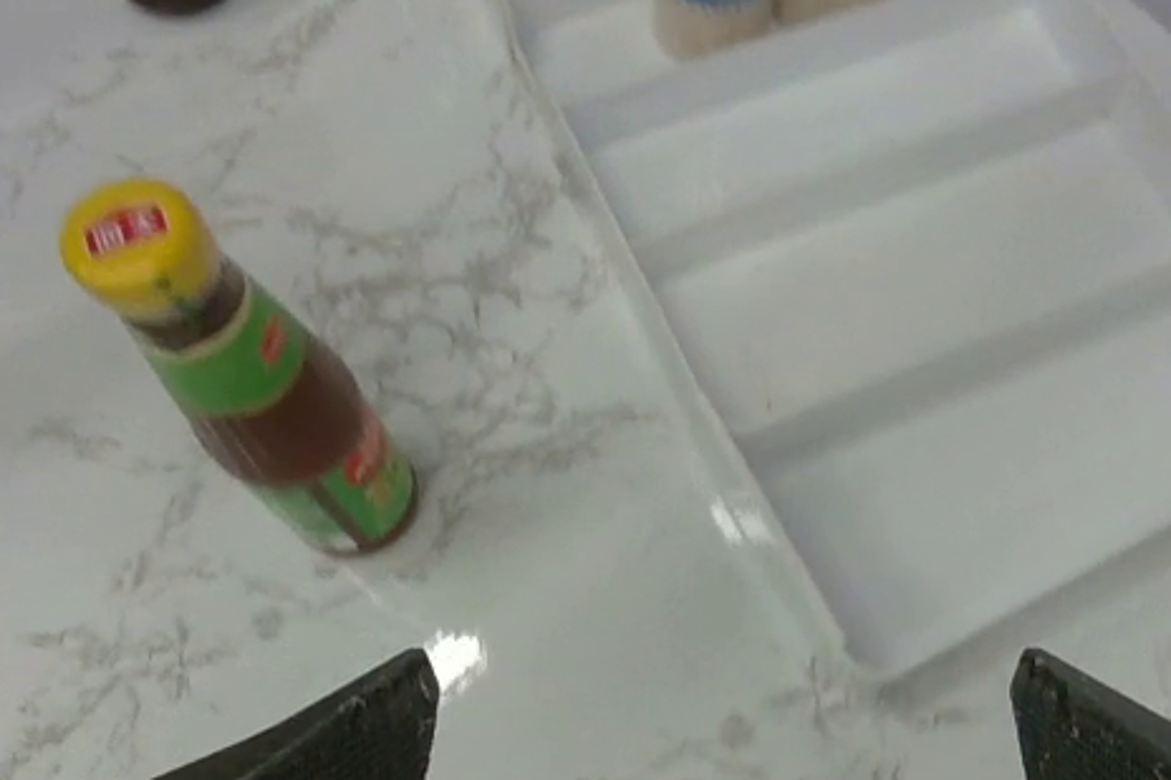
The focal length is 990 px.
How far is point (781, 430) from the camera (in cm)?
40.5
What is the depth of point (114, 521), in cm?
40.8
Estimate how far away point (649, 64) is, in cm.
49.3
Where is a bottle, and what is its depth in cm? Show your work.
Pixel: (273, 407)
Opposite edges: (188, 417), (294, 316)
Size in the image = √((294 - 188)² + (417 - 316)²) = 146 px
True size ≈ 4.3 cm
Distance = focal length · true size / size in the image = 990 · 4.3 / 146 = 29.2 cm
